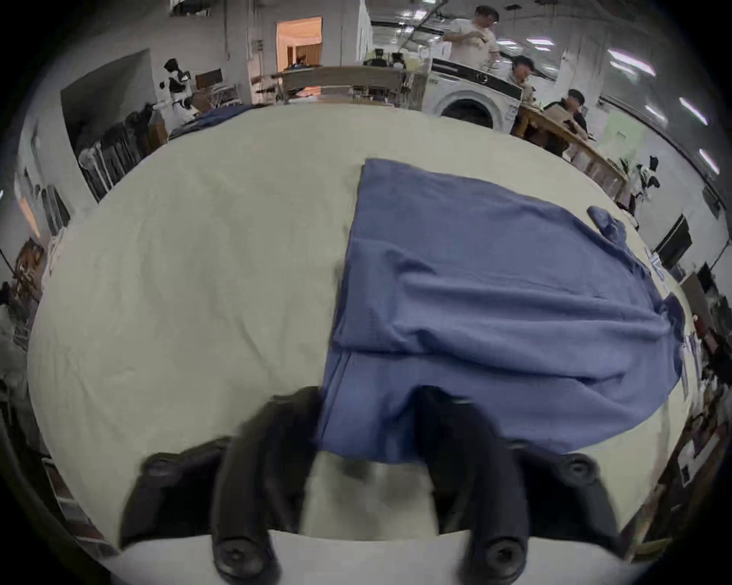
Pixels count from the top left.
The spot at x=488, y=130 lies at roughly 59.2 centimetres from the camera.
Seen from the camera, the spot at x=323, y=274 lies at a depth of 15.1 centimetres.
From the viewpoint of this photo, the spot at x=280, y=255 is 15.8 centimetres away.
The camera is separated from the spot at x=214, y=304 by 13.2 centimetres.
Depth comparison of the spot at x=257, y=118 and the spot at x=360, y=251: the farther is the spot at x=257, y=118.
